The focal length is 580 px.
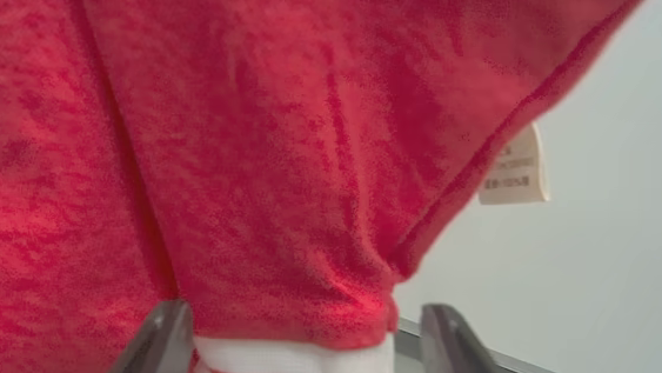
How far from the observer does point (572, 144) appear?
1.899 ft

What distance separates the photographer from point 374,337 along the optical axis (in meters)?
0.114

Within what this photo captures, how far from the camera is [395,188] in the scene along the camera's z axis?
0.109m

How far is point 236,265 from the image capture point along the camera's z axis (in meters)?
0.112

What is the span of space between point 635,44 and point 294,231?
51.2 centimetres

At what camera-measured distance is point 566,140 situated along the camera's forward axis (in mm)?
580

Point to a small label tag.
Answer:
(514, 167)

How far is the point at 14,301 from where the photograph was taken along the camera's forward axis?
113mm

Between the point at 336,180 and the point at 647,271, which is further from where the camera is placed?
the point at 647,271

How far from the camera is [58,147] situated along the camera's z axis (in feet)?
0.361

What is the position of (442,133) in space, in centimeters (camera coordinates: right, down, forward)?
(1.9, -0.9, 10.3)

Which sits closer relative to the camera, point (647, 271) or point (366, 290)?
point (366, 290)

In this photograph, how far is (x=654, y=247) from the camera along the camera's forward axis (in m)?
0.574

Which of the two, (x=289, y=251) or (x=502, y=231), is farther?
(x=502, y=231)

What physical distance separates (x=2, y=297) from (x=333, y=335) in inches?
2.70

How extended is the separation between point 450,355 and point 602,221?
554 mm

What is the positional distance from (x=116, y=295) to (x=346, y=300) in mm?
52

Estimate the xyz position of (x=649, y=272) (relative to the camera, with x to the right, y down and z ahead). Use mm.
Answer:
(313, 86, 583)
